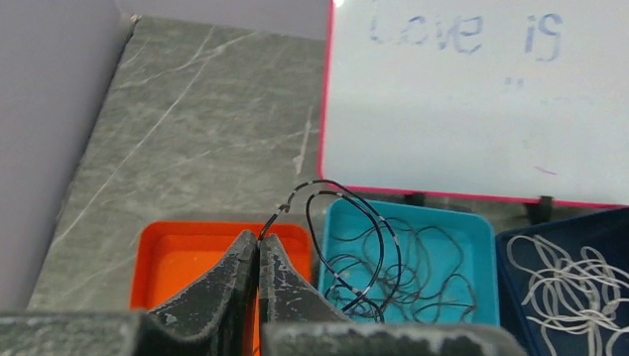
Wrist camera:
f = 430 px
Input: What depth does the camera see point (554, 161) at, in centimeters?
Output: approx. 51.6 centimeters
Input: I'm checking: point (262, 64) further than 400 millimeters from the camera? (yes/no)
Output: yes
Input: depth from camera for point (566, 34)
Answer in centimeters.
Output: approx. 47.4 centimeters
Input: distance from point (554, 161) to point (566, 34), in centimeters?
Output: approx. 13.9 centimeters
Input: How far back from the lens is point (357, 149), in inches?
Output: approx. 20.1 inches
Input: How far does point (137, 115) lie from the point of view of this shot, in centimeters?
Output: approx. 56.7 centimeters
